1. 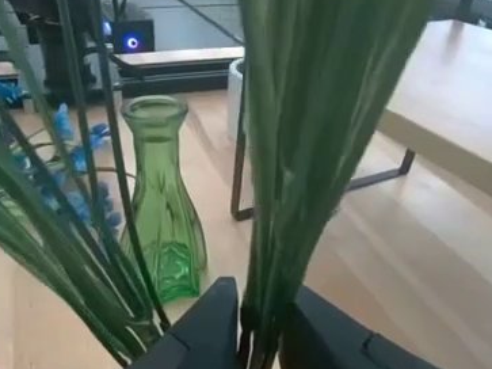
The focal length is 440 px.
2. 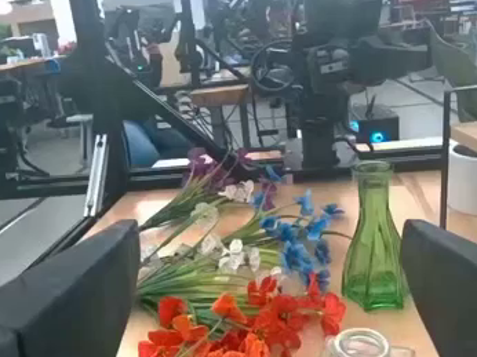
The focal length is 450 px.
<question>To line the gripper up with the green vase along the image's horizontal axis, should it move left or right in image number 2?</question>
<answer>right</answer>
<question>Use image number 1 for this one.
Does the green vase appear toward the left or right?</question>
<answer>left</answer>
